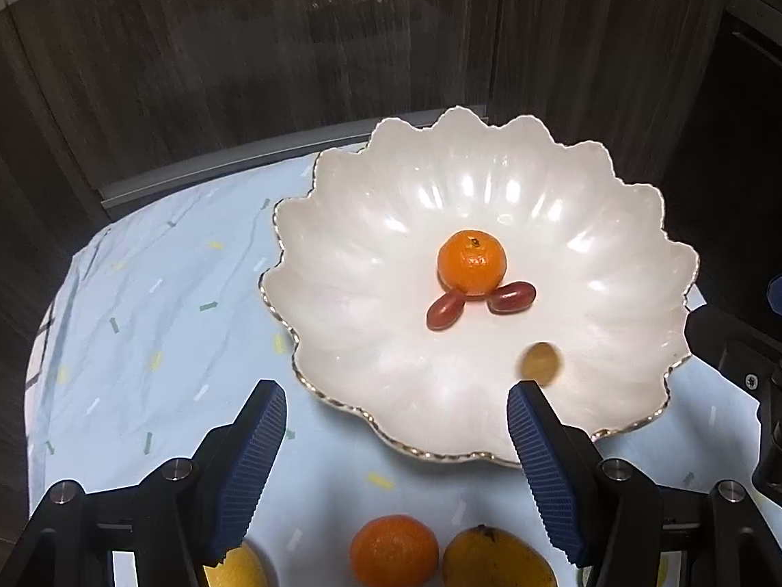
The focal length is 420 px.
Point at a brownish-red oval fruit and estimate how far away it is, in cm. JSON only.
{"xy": [513, 297], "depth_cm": 27.5}
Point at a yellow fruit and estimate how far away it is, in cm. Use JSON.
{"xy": [494, 575], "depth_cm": 16.1}
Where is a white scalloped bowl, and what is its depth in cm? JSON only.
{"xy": [353, 285], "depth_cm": 29.6}
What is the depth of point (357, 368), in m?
0.248
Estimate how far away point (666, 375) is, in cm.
19.3
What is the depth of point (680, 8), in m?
0.449
